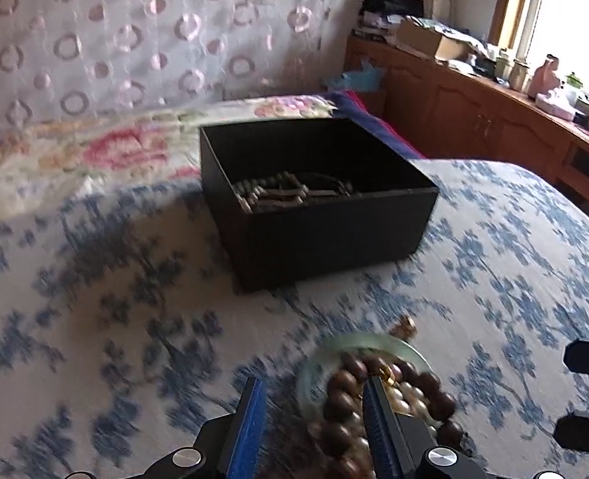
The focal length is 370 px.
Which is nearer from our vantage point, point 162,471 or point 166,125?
point 162,471

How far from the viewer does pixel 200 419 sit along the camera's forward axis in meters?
0.147

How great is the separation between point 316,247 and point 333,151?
0.131m

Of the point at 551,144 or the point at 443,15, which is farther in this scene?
the point at 443,15

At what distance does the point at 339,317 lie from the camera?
203mm

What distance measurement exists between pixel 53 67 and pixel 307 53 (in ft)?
4.621

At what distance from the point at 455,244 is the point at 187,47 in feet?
6.354

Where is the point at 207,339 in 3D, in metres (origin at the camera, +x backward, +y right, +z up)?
(-0.182, -0.046, -0.051)

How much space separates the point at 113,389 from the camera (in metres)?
0.152

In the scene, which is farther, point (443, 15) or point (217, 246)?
point (443, 15)

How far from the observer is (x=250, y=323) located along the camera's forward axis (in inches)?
7.60

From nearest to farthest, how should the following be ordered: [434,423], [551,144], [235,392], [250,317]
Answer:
[434,423] → [235,392] → [250,317] → [551,144]

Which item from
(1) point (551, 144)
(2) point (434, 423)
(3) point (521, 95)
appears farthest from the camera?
(3) point (521, 95)

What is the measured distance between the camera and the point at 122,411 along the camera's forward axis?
0.144 meters

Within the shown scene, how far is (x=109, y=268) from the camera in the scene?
21.7 cm

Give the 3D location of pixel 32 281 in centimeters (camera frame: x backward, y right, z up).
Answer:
(-20.2, -17.6, -2.1)

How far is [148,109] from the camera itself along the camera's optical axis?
184.7cm

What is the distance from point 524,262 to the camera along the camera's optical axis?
0.265 meters

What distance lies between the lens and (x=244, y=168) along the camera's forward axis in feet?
0.952

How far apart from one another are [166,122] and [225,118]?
0.201 metres

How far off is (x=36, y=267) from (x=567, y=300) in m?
0.398

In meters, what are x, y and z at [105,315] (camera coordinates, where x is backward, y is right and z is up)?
(-0.187, -0.108, -0.039)

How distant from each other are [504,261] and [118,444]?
28.9 centimetres
